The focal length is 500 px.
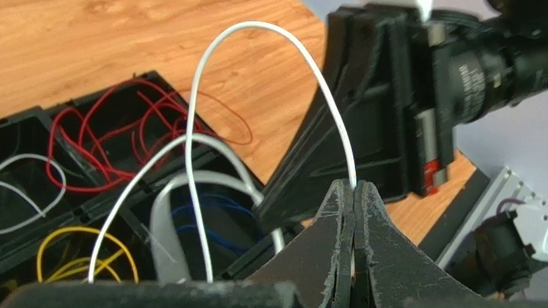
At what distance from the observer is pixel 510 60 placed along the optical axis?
0.872 feet

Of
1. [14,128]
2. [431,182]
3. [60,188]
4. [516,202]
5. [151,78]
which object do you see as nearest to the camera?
[431,182]

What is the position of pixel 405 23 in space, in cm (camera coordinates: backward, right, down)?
(-23.5, 6.5, -6.4)

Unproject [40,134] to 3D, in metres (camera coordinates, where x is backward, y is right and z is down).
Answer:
(-0.514, -0.219, -0.020)

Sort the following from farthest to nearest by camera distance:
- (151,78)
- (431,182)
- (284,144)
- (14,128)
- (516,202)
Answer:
(516,202), (284,144), (151,78), (14,128), (431,182)

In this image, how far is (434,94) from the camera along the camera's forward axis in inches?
9.52

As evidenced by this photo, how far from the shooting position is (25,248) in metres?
0.43

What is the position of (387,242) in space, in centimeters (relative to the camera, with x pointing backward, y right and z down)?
(-9.5, 2.2, 1.7)

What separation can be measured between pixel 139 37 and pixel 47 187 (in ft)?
0.90

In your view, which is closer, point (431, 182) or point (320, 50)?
point (431, 182)

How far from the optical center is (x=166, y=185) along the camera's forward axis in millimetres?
512

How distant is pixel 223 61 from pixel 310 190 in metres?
0.54

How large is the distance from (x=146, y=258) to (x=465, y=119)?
0.31 meters

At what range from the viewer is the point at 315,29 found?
91.6 centimetres

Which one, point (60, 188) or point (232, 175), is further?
point (232, 175)

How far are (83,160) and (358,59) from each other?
1.080 feet

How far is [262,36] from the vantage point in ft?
2.75

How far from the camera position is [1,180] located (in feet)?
1.75

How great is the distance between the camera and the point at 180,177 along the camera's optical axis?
0.52 meters

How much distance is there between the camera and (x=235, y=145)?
679 millimetres

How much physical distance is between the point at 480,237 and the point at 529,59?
1.231 ft

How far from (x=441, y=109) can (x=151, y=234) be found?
0.31 metres

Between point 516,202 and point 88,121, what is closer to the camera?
point 88,121
